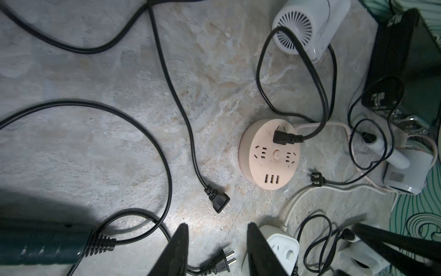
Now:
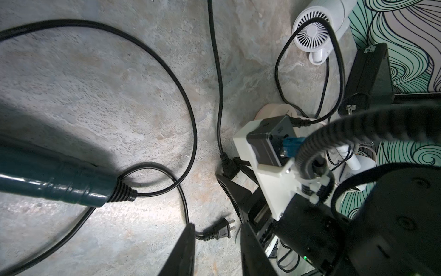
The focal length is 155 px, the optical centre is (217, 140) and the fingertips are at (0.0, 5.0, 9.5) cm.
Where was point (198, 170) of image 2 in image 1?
[182, 207]
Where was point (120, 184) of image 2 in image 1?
[95, 238]
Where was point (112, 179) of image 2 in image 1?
[84, 236]
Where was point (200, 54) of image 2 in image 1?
[164, 95]
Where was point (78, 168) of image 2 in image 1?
[50, 232]
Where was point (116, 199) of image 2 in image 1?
[93, 252]
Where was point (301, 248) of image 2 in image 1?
out of view
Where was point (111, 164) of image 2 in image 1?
[91, 218]
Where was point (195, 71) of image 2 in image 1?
[161, 113]
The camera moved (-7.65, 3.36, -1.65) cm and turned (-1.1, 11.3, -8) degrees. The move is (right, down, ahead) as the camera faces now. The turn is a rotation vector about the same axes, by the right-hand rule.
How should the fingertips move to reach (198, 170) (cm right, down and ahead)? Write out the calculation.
Same point in image 1: (182, 207)
Lens distortion: small
With the camera's turn undone = (182, 207) rotated by (1.1, -11.3, 8) degrees = (139, 200)
Parallax in x = 139 - 198 = -59 px
Pixels from centre = 139 - 217 = -78 px
Depth = (focal length * move right - pixels from centre * move ahead) / parallax = (155 * (-7.65) - (-78) * (-1.65)) / (-59) = (-1185.75 - 128.7) / (-59) = -1314.45 / (-59) = 22.3 cm
Right of the camera: about -2.8 cm
Down from the camera: about 4.1 cm
From the fingertips = (right, down, depth) - fingertips = (-2.8, 4.1, 22.3) - (0.0, 5.0, 9.5) = (-2.8, -0.9, 12.8) cm
Between the fingers? no
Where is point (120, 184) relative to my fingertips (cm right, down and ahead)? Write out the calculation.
Same point in image 1: (95, 238)
Lens distortion: small
With the camera's turn undone = (95, 238) rotated by (1.1, -11.3, 8) degrees = (21, 231)
Parallax in x = 21 - 120 = -99 px
Pixels from centre = 21 - 217 = -196 px
Depth = (focal length * move right - pixels from centre * move ahead) / parallax = (155 * (-7.65) - (-196) * (-1.65)) / (-99) = (-1185.75 - 323.4) / (-99) = -1509.15 / (-99) = 15.2 cm
Right of the camera: about -9.5 cm
Down from the camera: about 4.1 cm
From the fingertips = (right, down, depth) - fingertips = (-9.5, 4.1, 15.2) - (0.0, 5.0, 9.5) = (-9.5, -0.9, 5.7) cm
Between the fingers? no
